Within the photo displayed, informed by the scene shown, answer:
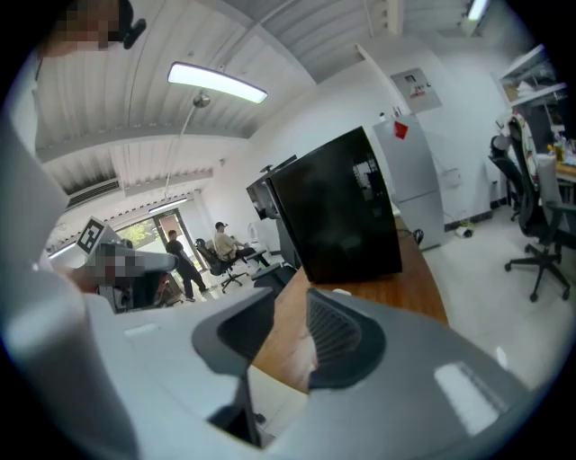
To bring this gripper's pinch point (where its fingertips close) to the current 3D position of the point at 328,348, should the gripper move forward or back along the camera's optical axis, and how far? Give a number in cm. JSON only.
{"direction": "back", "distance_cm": 3.5}

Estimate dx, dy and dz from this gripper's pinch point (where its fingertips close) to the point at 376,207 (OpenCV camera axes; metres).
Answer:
(0.248, -0.103, 0.232)

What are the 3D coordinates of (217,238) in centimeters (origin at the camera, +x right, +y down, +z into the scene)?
(-147.1, 27.3, 253.3)

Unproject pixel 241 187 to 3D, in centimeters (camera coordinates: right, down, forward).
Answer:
(-113.6, -88.7, 300.6)

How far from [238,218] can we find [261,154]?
1.794 meters

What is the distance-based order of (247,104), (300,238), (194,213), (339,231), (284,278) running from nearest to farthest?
1. (339,231)
2. (300,238)
3. (284,278)
4. (247,104)
5. (194,213)

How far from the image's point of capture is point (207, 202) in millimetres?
4129

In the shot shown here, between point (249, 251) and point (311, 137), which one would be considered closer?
point (311, 137)

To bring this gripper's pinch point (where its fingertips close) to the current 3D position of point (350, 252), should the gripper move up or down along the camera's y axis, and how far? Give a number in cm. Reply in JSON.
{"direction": "down", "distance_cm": 4.0}

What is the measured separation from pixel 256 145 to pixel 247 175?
2.215ft

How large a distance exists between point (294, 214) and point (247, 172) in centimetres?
271.2

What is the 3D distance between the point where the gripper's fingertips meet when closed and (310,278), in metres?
0.488

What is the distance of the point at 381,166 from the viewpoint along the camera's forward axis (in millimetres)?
1377

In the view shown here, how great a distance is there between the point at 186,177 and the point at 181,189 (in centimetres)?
87.9

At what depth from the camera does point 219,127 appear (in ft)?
6.408

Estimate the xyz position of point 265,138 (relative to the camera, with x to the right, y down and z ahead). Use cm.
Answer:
(-47.5, -163.6, 228.5)

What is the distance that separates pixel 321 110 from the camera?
164.3 centimetres

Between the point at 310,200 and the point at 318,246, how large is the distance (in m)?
0.169

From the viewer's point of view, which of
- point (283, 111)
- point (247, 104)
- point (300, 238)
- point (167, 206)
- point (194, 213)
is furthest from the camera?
point (194, 213)

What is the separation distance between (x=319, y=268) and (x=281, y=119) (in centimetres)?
252.4

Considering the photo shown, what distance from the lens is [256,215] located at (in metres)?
3.060

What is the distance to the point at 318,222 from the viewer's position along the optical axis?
0.445m

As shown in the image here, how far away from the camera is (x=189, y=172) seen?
293.8 centimetres

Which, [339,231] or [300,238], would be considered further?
[300,238]

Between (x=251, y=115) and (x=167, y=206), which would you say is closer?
(x=251, y=115)

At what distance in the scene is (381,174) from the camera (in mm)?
304

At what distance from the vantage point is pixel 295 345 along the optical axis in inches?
12.16
